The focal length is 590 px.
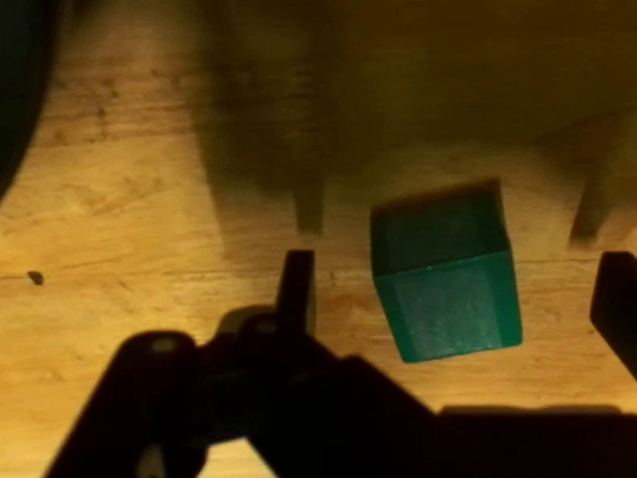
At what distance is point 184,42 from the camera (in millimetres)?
140

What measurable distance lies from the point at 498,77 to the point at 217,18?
67 millimetres

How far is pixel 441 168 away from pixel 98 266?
108mm

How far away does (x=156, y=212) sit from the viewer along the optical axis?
0.171 meters

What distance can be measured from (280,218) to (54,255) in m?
0.071

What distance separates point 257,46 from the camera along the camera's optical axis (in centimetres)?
13.9

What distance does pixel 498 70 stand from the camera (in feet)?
0.454

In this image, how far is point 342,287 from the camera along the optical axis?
185 millimetres

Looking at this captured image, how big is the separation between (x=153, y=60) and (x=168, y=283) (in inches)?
2.87

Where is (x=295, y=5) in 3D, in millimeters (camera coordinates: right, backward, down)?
(-5, -133, -52)

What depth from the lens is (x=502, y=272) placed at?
145 mm

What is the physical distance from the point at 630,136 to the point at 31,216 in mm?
166

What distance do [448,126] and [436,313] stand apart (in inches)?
1.93

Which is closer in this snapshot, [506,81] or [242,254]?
[506,81]

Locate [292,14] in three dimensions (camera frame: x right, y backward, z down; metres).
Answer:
(-0.006, -0.134, -0.050)

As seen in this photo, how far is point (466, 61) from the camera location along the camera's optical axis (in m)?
0.138

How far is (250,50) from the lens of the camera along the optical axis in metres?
0.140

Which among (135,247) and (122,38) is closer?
(122,38)

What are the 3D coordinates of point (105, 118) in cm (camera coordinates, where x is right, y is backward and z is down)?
(-5.4, -15.4, -3.1)

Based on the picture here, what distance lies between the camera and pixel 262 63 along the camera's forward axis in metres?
0.142
